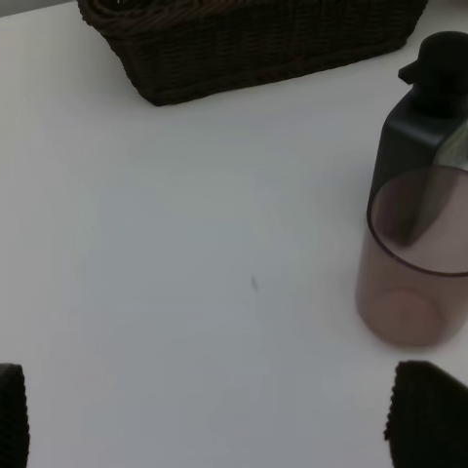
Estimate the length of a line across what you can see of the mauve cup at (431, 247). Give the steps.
True span ≈ 10.6 cm
Endpoints: (417, 345), (443, 166)
Span in the image = √((443 - 417)² + (345 - 166)²) = 181 px
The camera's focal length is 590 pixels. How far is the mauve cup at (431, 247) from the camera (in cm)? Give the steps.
Depth = focal length · true span / span in the image = 590 · 10.6 / 181 = 34.6 cm
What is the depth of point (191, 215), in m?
0.435
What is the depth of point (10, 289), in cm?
41.4
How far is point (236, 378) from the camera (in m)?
0.359
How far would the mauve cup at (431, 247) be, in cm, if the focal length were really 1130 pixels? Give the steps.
Depth = focal length · true span / span in the image = 1130 · 10.6 / 181 = 66.2 cm
